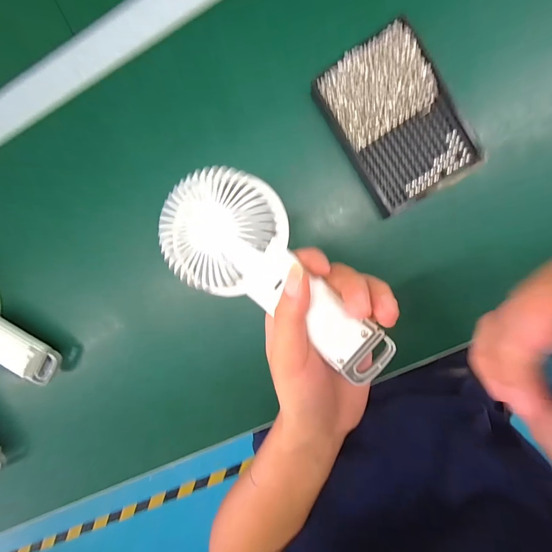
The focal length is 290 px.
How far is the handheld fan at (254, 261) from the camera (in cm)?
20.2
